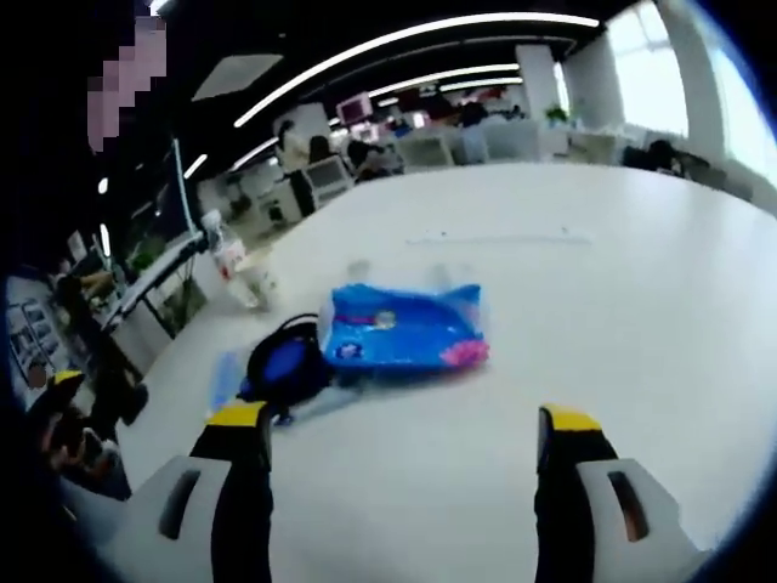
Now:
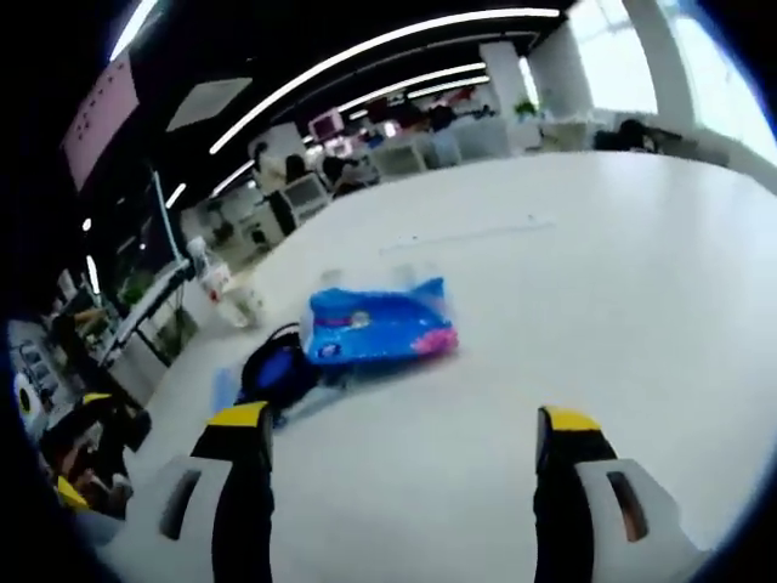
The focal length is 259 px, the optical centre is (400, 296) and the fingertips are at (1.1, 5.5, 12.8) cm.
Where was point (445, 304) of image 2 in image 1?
[479, 314]
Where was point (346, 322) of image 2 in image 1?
[370, 321]
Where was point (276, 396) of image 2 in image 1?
[283, 392]
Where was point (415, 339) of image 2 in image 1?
[444, 349]
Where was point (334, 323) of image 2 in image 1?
[357, 321]
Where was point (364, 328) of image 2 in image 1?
[389, 330]
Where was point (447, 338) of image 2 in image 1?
[478, 351]
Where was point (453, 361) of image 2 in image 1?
[482, 375]
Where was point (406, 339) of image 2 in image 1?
[433, 347]
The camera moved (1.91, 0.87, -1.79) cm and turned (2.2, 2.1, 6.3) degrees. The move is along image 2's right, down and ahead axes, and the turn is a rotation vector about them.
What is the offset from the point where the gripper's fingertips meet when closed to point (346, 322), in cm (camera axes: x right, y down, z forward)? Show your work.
In image 1: (370, 321)
Lens distortion: small
With the camera's turn undone = (370, 321) rotated by (-2.2, -2.1, -6.3) degrees = (364, 335)
Parallax in x = 364 - 346 = 18 px
Pixels from centre = 364 - 400 = -36 px
Depth = (focal length * move right - pixels from centre * move ahead) / parallax = (259 * 1.91 - (-36) * (-1.79)) / 18 = (494.69 - 64.44) / 18 = 430.25 / 18 = 23.9 cm
Right of the camera = (x - centre x) * depth / focal length = (346 - 400) * 23.9 / 259 = -5.0 cm
Down from the camera = (y - centre y) * depth / focal length = (322 - 296) * 23.9 / 259 = 2.4 cm
From the fingertips = (right, down, depth) - fingertips = (-5.0, 2.4, 23.9) - (1.1, 5.5, 12.8) = (-6.1, -3.1, 11.1) cm
Between the fingers? no
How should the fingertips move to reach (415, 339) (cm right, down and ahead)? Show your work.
In image 1: (444, 349)
Lens distortion: small
With the camera's turn undone = (444, 349) rotated by (-2.2, -2.1, -6.3) degrees = (441, 354)
Parallax in x = 441 - 415 = 26 px
Pixels from centre = 441 - 400 = 41 px
Depth = (focal length * move right - pixels from centre * move ahead) / parallax = (259 * 1.91 - 41 * (-1.79)) / 26 = (494.69 - (-73.39)) / 26 = 568.08 / 26 = 21.8 cm
Right of the camera = (x - centre x) * depth / focal length = (415 - 400) * 21.8 / 259 = 1.3 cm
Down from the camera = (y - centre y) * depth / focal length = (339 - 296) * 21.8 / 259 = 3.6 cm
From the fingertips = (right, down, depth) - fingertips = (1.3, 3.6, 21.8) - (1.1, 5.5, 12.8) = (0.2, -1.9, 9.0) cm
Between the fingers? no
